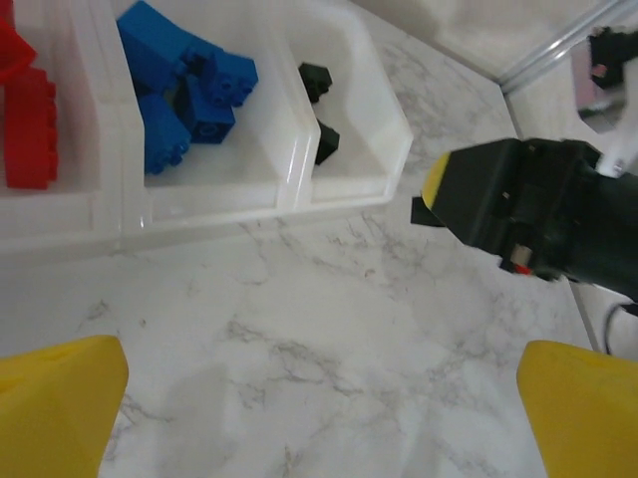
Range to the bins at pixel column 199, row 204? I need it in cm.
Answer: About 24.9 cm.
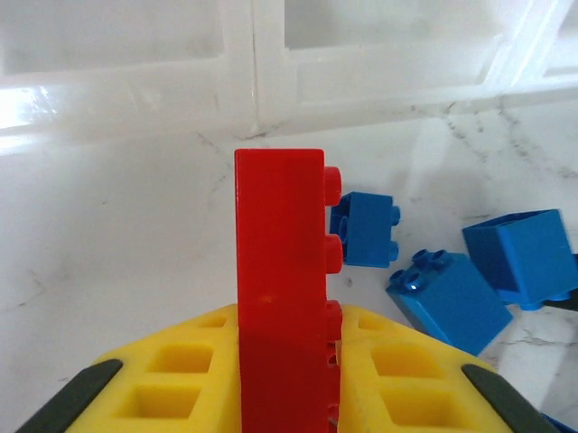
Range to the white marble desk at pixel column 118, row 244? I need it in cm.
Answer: About 16.4 cm.
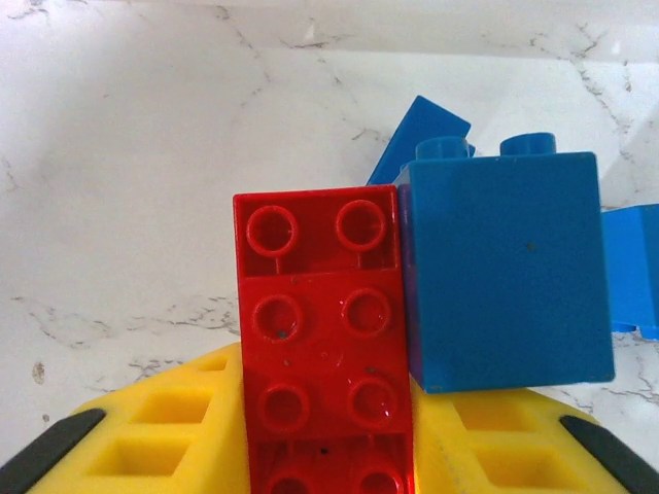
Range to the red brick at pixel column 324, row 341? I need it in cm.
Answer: About 7.4 cm.
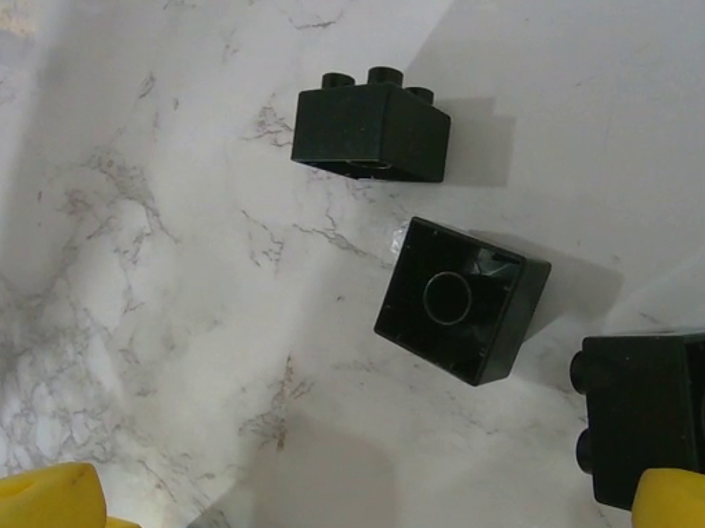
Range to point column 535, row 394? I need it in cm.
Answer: About 13.7 cm.
